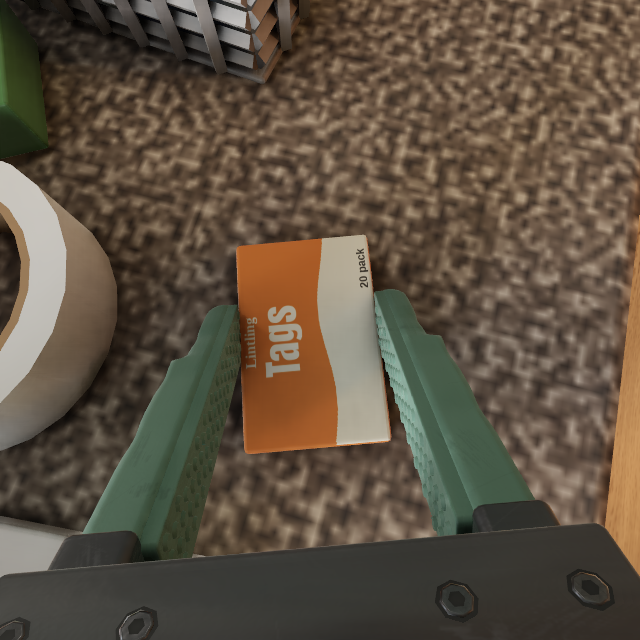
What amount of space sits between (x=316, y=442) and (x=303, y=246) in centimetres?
7.0

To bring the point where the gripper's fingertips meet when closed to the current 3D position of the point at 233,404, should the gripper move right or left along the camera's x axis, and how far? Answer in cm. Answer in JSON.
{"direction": "left", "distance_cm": 2.8}

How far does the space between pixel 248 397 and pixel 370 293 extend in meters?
0.056

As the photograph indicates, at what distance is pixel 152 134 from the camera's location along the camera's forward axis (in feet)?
0.662

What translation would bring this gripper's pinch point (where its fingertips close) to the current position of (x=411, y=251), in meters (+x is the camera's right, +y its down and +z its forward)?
(0.041, -0.027, 0.015)

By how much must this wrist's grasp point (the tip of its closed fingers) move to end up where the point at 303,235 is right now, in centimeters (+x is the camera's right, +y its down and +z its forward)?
(-0.2, -3.4, 1.9)

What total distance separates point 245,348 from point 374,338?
45mm

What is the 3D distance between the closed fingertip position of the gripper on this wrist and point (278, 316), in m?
0.013

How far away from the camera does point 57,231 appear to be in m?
0.151

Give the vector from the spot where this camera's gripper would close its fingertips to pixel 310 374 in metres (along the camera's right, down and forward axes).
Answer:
(0.001, 0.019, -0.013)

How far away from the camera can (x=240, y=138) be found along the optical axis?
200 mm

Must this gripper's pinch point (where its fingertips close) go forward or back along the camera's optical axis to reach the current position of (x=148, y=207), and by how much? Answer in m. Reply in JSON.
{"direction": "forward", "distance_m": 0.024}

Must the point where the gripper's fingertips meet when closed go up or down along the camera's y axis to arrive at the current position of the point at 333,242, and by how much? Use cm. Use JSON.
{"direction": "up", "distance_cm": 2.8}

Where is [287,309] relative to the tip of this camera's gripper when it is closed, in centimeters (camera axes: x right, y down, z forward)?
(-0.7, -0.3, -0.6)

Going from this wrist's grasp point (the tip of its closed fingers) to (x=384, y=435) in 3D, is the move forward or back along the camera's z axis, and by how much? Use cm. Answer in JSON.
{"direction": "back", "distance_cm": 1.9}

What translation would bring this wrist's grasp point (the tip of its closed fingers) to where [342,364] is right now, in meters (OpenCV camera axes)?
(0.012, 0.016, -0.012)

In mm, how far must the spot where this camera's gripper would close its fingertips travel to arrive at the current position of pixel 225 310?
30

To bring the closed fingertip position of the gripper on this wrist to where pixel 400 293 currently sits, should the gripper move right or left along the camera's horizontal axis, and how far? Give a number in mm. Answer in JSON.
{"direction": "right", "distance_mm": 33}

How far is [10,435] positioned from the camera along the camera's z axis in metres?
0.156

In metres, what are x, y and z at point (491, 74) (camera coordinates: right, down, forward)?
(0.077, -0.111, 0.205)
